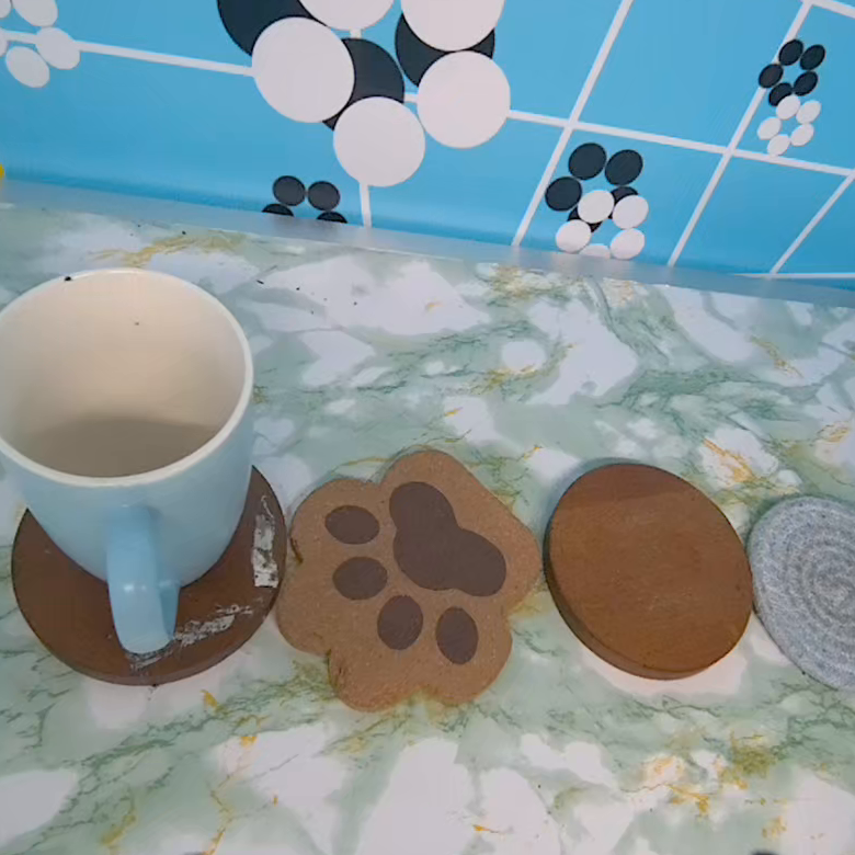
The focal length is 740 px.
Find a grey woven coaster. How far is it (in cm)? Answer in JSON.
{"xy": [840, 592], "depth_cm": 39.8}
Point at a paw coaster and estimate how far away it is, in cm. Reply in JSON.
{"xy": [417, 556], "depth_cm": 35.8}
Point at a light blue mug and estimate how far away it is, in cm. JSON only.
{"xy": [110, 373], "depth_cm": 28.1}
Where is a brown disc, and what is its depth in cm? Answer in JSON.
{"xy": [642, 547], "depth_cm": 38.3}
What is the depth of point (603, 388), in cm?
44.8
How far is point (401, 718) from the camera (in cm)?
32.5
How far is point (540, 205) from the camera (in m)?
0.507
